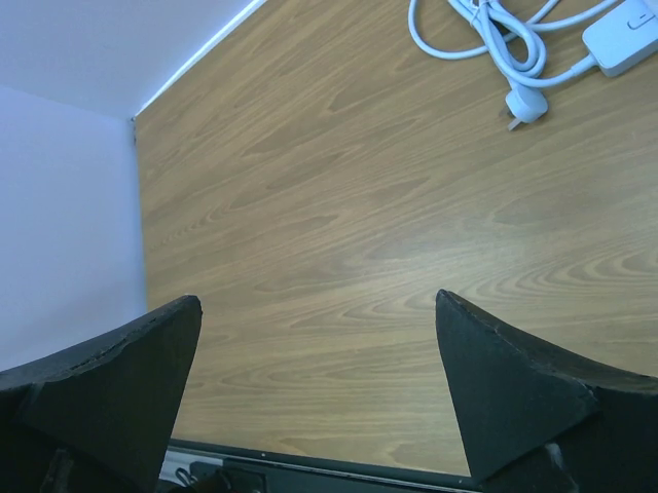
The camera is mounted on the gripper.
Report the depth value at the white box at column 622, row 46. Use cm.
About 32.6 cm from the camera.
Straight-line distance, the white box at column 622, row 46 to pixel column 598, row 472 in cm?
Looks like 38.4 cm.
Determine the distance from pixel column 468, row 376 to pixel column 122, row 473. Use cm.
Best guess: 9.1 cm.
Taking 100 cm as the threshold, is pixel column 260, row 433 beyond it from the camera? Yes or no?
no
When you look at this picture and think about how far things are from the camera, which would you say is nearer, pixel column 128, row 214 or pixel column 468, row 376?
Pixel column 468, row 376.
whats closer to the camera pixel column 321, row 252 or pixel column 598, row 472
Pixel column 598, row 472, by the look of it.
